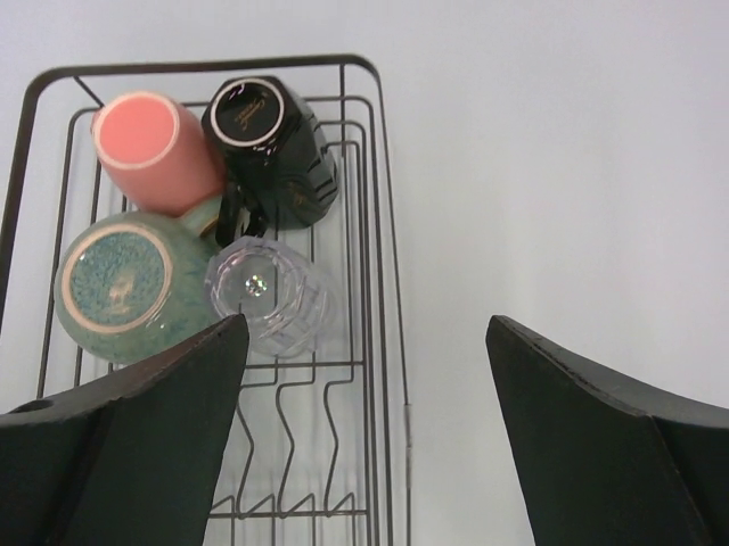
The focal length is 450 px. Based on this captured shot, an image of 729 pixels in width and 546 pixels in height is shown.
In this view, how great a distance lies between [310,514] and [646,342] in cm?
30.5

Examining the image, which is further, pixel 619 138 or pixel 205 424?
pixel 619 138

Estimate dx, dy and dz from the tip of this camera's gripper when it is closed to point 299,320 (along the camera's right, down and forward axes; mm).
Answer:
(-45, 12, 140)

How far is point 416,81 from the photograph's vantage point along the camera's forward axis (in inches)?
16.63

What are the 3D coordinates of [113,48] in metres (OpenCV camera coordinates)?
(-0.257, -0.229, 0.442)

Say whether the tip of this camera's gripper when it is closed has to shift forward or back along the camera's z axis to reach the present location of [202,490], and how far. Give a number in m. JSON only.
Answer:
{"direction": "back", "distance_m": 0.037}

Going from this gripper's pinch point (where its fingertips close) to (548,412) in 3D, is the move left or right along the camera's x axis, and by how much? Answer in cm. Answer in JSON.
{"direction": "right", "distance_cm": 4.2}

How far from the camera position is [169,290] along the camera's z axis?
27.8 cm

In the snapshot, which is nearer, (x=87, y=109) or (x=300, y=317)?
(x=300, y=317)

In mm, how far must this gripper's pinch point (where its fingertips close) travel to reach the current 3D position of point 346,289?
229

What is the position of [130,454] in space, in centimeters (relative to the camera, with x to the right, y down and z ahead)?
(-4.3, 3.2, 7.9)

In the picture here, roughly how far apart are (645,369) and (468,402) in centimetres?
14.8

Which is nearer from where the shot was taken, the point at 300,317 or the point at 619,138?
the point at 300,317

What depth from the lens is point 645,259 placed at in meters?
0.379

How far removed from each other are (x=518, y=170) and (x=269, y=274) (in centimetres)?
25.0

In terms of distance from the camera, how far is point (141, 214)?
0.981ft

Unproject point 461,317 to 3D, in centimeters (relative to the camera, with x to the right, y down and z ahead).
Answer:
(7.7, 3.5, 37.3)

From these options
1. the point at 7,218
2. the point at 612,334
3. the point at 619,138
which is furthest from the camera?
the point at 619,138

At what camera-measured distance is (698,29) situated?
0.429m

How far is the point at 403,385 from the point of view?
36.2 cm

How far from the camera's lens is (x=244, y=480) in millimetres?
349

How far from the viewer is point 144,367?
0.099 m

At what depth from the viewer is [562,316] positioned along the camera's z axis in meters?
0.371

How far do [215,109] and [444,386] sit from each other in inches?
10.35

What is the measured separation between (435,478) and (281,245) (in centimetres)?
21.8

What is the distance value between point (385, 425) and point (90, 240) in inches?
9.86

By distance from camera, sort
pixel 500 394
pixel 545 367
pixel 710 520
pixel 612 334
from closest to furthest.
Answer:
pixel 710 520 → pixel 545 367 → pixel 500 394 → pixel 612 334
